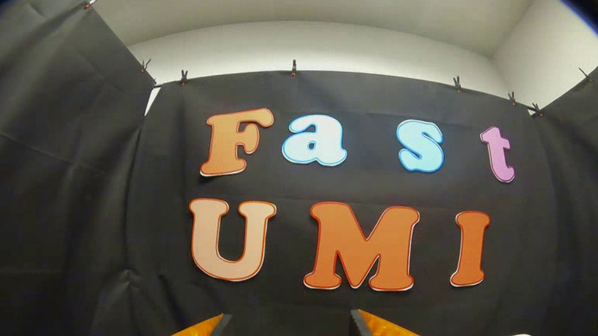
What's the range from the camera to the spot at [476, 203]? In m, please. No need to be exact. 0.68 m or so.
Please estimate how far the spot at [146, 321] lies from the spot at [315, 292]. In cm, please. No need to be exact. That's roughly 62 cm.
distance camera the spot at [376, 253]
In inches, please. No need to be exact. Roughly 26 in.
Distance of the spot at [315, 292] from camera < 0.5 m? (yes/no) No.
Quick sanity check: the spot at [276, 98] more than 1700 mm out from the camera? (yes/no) No.
